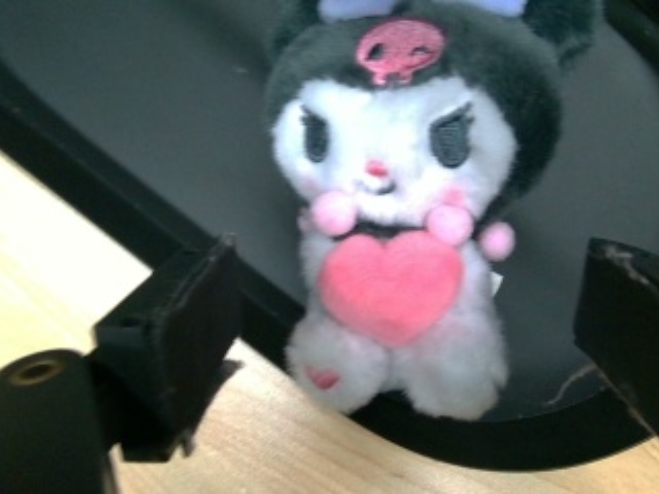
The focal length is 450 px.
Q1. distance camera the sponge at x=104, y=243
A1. Not found.

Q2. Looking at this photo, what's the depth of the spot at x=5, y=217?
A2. 6.2 in.

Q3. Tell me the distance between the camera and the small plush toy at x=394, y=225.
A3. 3.9 in.

